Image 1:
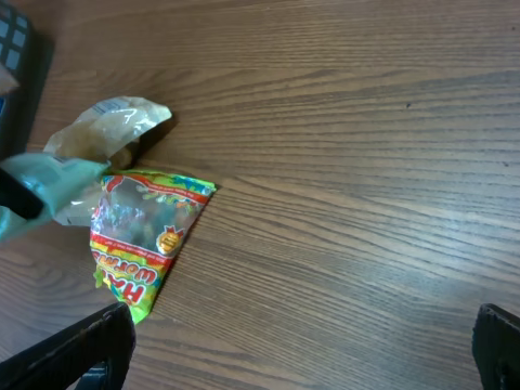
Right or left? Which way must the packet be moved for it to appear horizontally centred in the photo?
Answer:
right
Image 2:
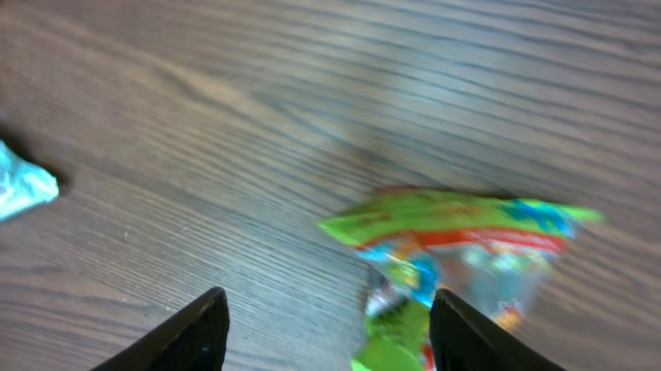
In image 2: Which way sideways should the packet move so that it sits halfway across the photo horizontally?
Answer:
left
